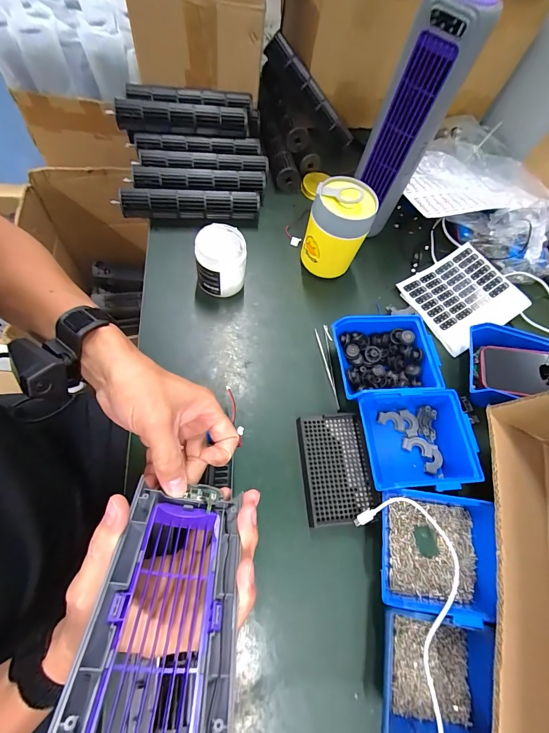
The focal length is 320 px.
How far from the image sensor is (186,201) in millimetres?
560

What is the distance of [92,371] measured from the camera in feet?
0.954

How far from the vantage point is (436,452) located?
1.475ft

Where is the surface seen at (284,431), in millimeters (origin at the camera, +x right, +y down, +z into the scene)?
(13, 91, 451)

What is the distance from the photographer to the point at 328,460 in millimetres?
428

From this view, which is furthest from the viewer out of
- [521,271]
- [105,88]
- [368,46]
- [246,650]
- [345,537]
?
[105,88]

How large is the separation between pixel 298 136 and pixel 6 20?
0.994 metres

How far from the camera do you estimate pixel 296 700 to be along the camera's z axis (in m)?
0.334

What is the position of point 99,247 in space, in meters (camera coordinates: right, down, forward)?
(-0.605, -0.410, 1.123)

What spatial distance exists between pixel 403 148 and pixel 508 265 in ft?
1.014

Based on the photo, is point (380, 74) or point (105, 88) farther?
point (105, 88)

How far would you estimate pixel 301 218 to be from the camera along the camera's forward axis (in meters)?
0.625

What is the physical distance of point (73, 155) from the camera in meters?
1.162

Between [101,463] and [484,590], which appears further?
[101,463]

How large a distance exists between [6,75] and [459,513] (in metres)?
1.605

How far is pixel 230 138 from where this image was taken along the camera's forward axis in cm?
62.5

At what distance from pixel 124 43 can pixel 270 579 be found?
1.430 m

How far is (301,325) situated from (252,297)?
9.7cm

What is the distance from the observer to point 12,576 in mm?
312

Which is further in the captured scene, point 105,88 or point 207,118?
point 105,88

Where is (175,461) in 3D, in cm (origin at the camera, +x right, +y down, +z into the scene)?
(-8.1, 7.8, 26.6)

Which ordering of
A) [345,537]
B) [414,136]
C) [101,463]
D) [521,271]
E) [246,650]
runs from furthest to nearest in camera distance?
1. [521,271]
2. [101,463]
3. [414,136]
4. [345,537]
5. [246,650]

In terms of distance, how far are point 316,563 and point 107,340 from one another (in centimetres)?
33.8
